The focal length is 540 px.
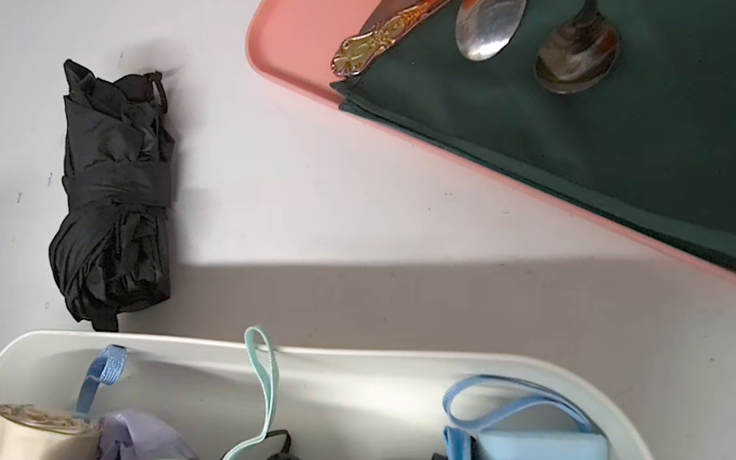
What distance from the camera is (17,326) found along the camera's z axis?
0.419m

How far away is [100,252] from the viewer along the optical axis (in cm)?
32.8

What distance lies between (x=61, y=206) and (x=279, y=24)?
0.235 meters

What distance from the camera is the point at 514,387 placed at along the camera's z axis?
0.754ft

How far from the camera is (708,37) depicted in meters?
0.284

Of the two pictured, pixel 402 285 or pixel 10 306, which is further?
pixel 10 306

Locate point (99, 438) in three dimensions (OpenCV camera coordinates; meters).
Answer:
(-0.154, 0.111, 0.281)

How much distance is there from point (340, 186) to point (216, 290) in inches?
4.22

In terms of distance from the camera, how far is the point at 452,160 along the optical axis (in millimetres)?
323

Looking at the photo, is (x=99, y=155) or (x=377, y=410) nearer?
(x=377, y=410)

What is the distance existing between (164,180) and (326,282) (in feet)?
0.479

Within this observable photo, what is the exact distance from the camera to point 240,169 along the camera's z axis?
380 mm

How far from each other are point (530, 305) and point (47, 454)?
263 millimetres

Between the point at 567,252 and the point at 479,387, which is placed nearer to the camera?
the point at 479,387

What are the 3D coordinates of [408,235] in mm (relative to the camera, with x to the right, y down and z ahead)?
(22, 5, 318)

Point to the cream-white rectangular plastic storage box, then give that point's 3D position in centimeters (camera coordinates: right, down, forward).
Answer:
(377, 361), at (0.3, 5.5, 23.2)

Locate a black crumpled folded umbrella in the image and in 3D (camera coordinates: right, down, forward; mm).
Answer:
(115,211), at (-169, -11, 344)

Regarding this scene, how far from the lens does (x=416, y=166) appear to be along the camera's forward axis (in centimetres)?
33.0

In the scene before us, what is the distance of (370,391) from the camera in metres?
0.291
